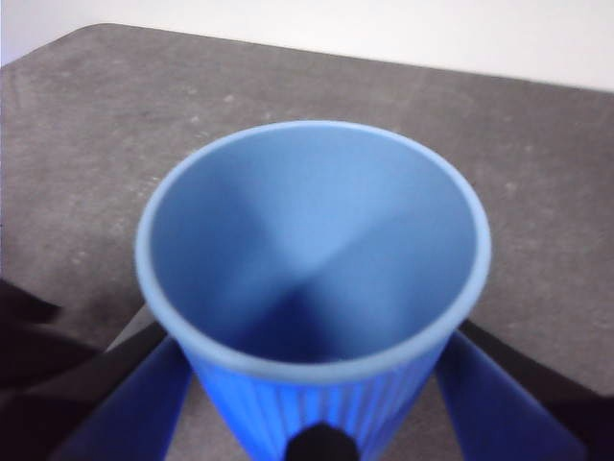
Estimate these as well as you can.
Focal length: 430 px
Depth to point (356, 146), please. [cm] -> 11.6cm
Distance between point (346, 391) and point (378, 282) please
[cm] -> 7.0cm
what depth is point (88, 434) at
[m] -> 0.076m
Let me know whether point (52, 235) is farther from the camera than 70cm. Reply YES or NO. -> NO
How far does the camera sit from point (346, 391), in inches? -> 2.7in
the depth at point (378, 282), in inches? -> 5.4in
